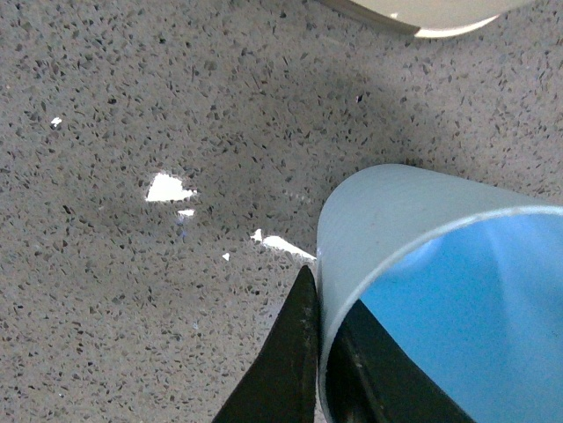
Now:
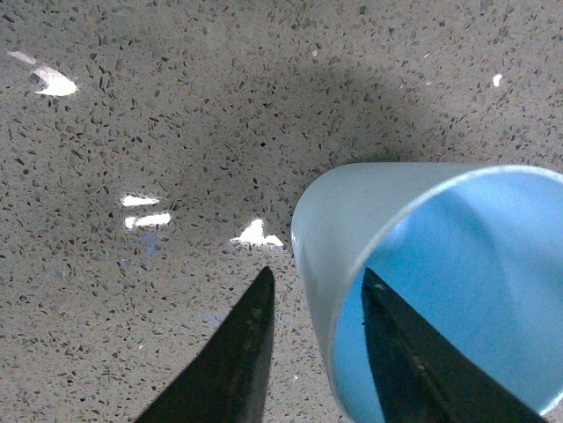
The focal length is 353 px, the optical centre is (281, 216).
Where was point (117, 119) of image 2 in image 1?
[536, 106]
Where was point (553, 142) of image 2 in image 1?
out of view
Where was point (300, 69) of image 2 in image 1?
out of view
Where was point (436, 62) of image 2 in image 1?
out of view
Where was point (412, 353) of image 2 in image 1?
on the gripper
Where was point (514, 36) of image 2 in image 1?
out of view
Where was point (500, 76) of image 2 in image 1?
out of view
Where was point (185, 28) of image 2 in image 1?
out of view
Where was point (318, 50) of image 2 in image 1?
out of view
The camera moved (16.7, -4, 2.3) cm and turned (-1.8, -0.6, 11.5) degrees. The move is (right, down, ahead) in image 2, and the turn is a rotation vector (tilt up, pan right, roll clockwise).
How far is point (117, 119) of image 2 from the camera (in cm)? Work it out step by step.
In image 1: (536, 106)
Lens distortion: small
Corrected for the turn = (536, 106) rotated by (1.8, 0.6, -11.5) degrees = (516, 43)
Parallax in x = 516 - 117 = 399 px
Pixels from centre = 516 - 281 = 235 px
Depth = (focal length × move right - pixels from centre × move ahead) / parallax = (353 × 16.7 - 235 × 2.3) / 399 = (5895.1 - 540.5) / 399 = 5354.6 / 399 = 13.4 cm
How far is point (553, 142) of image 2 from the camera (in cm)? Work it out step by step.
In image 1: out of view, so can't triangulate
Depth by eye ≈ 17.3 cm
